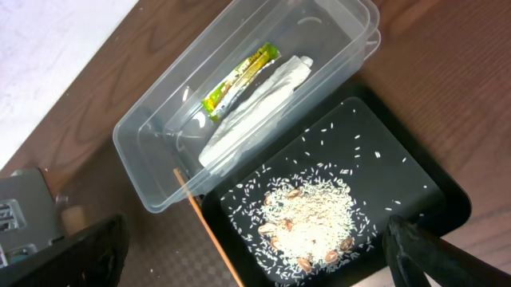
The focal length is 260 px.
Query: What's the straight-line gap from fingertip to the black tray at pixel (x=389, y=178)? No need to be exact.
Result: 11 in
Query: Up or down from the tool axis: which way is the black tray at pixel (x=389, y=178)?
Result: down
